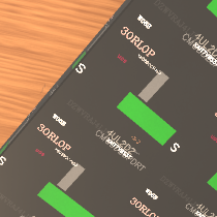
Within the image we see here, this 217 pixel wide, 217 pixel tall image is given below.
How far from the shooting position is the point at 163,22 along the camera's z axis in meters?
0.190

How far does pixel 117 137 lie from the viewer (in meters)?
0.202

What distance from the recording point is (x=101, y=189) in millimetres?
208

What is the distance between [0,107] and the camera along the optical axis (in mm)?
218

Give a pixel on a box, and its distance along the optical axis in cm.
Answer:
(184, 167), 20.8 cm

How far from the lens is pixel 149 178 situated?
0.208m

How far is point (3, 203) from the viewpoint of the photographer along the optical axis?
0.207 m
